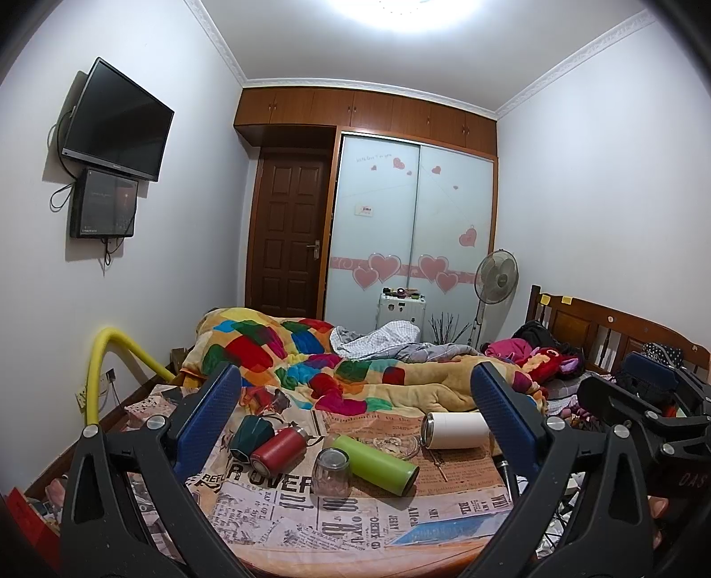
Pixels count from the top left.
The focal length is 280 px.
Q: Tell me how far into the scene the point at (349, 173) sits, measured from the camera. Report lengths in feet.
A: I'd say 7.3 ft.
Q: Is it the point at (377, 502) or the point at (163, 321) that's farther from the camera?
A: The point at (163, 321) lies farther out.
Q: So how far away from us is the point at (184, 137) in this picture in feet?
A: About 4.5 ft from the camera.
